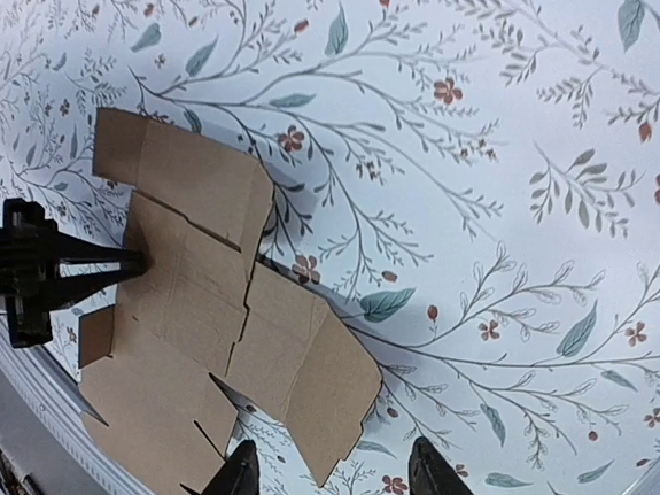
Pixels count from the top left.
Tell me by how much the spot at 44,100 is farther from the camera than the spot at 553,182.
Approx. 13.2 cm
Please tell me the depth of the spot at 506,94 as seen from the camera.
Approx. 17.2 cm
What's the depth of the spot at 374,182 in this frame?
Approx. 20.5 cm
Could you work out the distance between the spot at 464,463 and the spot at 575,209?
Approx. 16.7 cm
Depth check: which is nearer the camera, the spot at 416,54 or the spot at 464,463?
The spot at 416,54
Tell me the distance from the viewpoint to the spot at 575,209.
Approx. 17.0 cm
